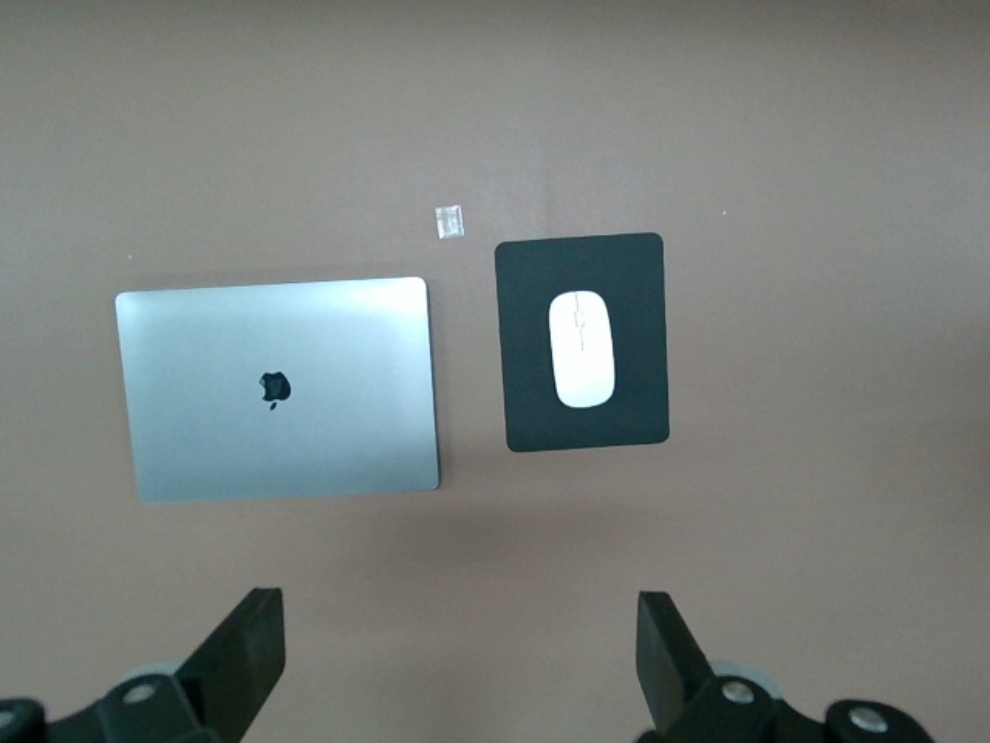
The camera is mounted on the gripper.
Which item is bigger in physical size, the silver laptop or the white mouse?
silver laptop
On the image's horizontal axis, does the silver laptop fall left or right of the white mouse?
left
